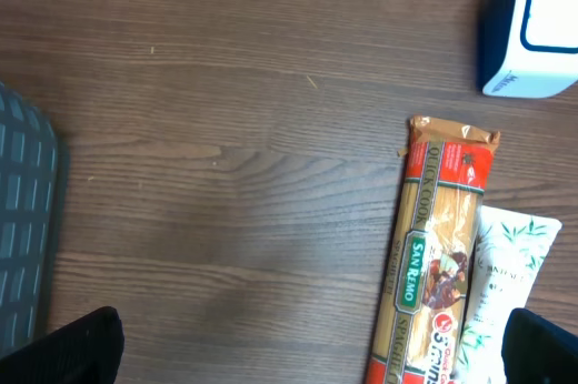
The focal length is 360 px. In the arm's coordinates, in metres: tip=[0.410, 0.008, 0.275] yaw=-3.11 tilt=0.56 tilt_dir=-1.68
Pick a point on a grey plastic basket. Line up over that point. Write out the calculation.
Grey plastic basket: pixel (7, 155)
Going straight down, the gripper lands at: (283, 260)
Error right in the image ~ -0.214 m
Error up in the image ~ 0.083 m
Image right, in the arm's axes = (cos(yaw), sin(yaw)) = (cos(-3.11), sin(-3.11)) = (-1.000, -0.032)
Image up, in the arm's axes = (-sin(yaw), cos(yaw)) = (0.032, -1.000)
Move = error right * image right + error up * image up = -0.214 * (-1.000, -0.032) + 0.083 * (0.032, -1.000) = (0.217, -0.076) m
Target = tip + move = (0.410, 0.008) + (0.217, -0.076) = (0.627, -0.068) m
Distance to move = sqrt(0.217**2 + (-0.076)**2) = 0.230 m
Lined up before the move (within 0.02 m)? 0.230 >= 0.02, so no
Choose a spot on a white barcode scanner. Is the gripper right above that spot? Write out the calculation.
White barcode scanner: pixel (537, 39)
Going straight down, the gripper lands at: (283, 260)
Error right in the image ~ 0.239 m
Error up in the image ~ 0.218 m
Image right, in the arm's axes = (cos(yaw), sin(yaw)) = (cos(-3.11), sin(-3.11)) = (-1.000, -0.032)
Image up, in the arm's axes = (-sin(yaw), cos(yaw)) = (0.032, -1.000)
Move = error right * image right + error up * image up = 0.239 * (-1.000, -0.032) + 0.218 * (0.032, -1.000) = (-0.232, -0.226) m
Target = tip + move = (0.410, 0.008) + (-0.232, -0.226) = (0.178, -0.218) m
Distance to move = sqrt((-0.232)**2 + (-0.226)**2) = 0.324 m
Lined up (within 0.02 m)? 0.324 >= 0.02, so no
